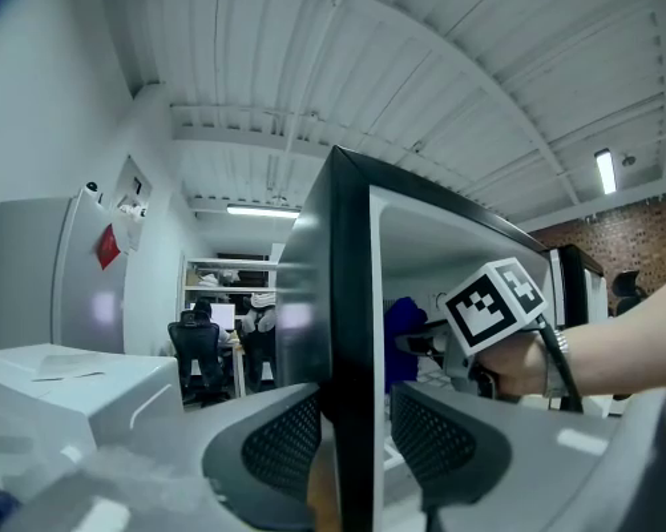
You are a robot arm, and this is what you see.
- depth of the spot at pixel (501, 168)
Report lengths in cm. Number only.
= 202.7
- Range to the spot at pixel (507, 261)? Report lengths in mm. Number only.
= 151
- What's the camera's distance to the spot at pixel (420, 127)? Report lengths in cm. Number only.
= 173.9
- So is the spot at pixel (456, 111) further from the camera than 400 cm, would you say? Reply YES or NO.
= NO
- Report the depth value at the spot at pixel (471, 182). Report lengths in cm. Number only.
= 247.6
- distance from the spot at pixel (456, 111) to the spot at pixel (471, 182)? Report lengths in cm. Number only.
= 137.7
